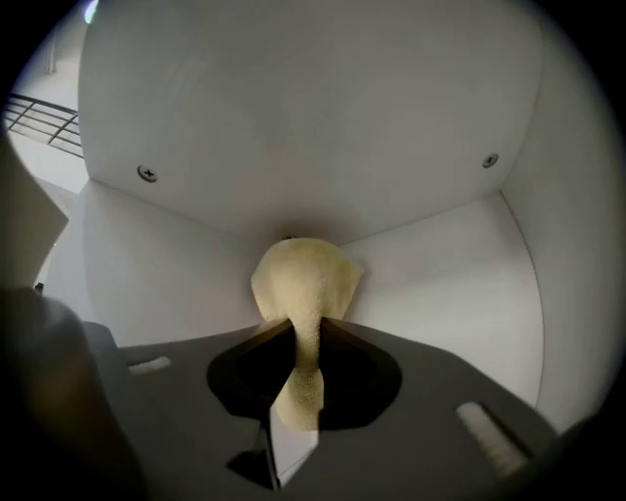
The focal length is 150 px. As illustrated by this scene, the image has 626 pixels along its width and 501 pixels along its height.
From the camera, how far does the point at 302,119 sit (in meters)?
0.052

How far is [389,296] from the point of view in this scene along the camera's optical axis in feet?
0.426

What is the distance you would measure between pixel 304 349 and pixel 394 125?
5.63 inches

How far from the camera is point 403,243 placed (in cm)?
13.4

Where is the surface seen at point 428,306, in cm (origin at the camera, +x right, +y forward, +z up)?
(10.4, 10.6, -5.3)

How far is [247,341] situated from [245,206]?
8.7cm

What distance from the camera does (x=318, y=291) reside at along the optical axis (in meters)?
0.097

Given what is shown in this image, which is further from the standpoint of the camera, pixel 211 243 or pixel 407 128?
pixel 211 243

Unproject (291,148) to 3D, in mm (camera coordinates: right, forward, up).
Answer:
(-10, 65, 48)

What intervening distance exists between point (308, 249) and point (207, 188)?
0.081m

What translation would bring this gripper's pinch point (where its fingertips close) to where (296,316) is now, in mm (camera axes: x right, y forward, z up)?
(-3, -12, 6)

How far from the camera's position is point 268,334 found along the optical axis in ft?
0.238

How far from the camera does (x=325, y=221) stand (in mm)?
127

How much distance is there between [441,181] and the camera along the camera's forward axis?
81 millimetres

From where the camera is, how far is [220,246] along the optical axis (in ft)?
0.406

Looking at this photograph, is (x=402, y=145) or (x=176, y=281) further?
(x=176, y=281)

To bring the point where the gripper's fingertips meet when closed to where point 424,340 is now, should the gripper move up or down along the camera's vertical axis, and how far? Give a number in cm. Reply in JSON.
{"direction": "down", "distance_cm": 3.0}

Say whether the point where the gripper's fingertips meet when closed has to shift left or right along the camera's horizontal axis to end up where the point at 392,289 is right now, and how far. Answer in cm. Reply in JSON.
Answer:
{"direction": "right", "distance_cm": 8.5}

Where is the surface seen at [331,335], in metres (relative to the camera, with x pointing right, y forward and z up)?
(0.012, 0.083, -0.055)

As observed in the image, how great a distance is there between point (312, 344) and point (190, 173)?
0.136 metres

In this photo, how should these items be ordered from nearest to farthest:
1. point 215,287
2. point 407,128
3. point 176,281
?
point 407,128
point 176,281
point 215,287

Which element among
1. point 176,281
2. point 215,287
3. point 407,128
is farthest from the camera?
point 215,287

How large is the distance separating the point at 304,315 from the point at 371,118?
0.378ft

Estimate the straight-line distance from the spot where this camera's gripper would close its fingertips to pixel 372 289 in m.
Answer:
0.078

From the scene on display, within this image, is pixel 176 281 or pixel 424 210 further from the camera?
pixel 424 210

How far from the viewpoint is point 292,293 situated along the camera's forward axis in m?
0.099

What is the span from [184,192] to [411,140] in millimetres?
140
